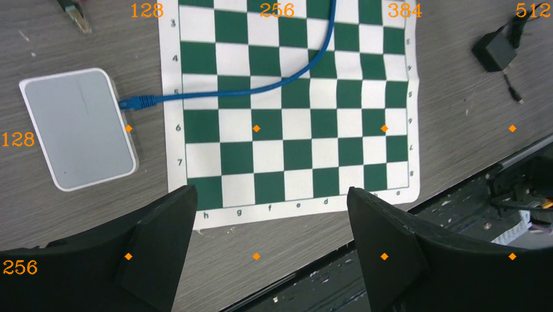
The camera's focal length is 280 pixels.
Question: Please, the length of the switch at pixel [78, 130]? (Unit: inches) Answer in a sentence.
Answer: I'd say 4.1 inches.

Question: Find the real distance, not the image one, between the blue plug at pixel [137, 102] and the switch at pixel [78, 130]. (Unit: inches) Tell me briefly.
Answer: approx 2.2 inches

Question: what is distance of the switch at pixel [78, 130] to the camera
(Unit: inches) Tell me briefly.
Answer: 10.0 inches.

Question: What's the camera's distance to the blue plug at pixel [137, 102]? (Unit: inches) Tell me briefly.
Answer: Depth: 10.8 inches.

